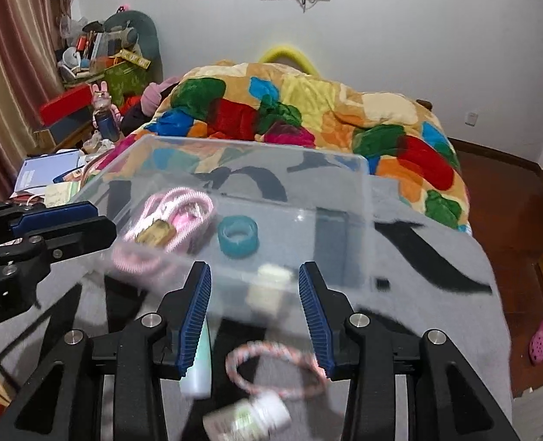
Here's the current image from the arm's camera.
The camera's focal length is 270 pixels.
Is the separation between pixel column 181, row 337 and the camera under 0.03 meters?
no

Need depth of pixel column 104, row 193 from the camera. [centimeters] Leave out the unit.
23.4

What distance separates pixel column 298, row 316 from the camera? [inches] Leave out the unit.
6.9

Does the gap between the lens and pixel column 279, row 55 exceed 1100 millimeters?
yes

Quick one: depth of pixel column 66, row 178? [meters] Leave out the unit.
0.656

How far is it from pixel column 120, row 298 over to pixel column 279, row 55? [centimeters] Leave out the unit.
161.0

